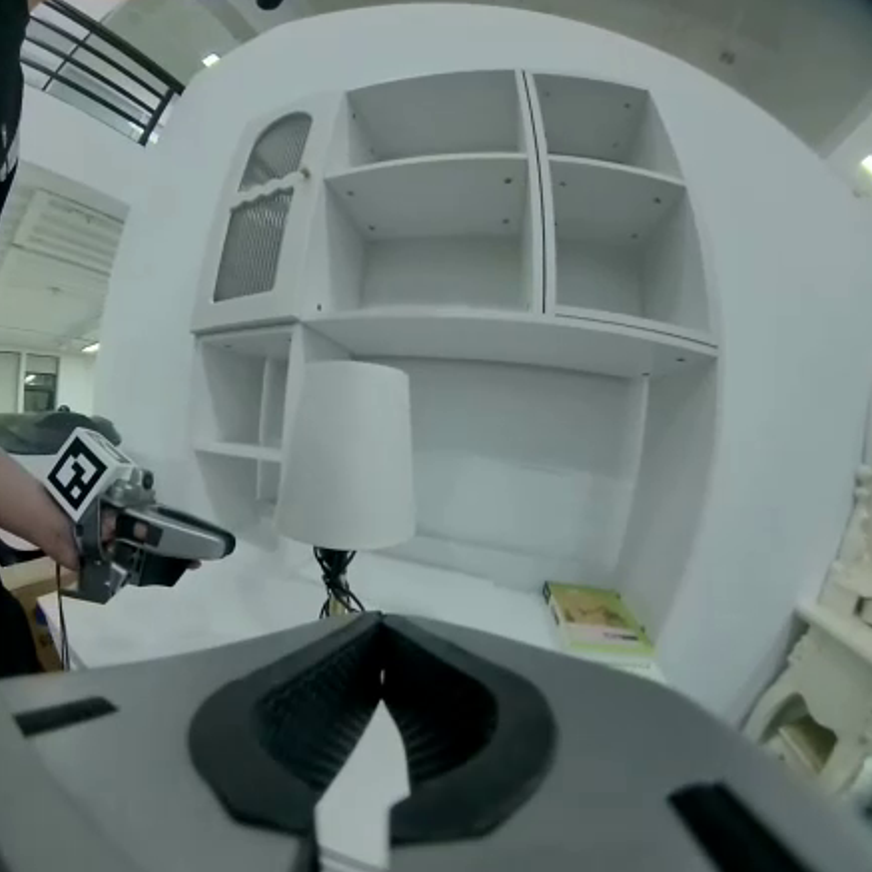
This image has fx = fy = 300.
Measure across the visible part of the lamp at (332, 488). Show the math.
Real span ≈ 13.3 cm
Endpoints: (280, 488), (412, 488)
Apparent span = 412 − 280 = 132 px
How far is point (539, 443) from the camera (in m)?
0.637
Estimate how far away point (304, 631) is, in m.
0.089
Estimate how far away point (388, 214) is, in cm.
57.8
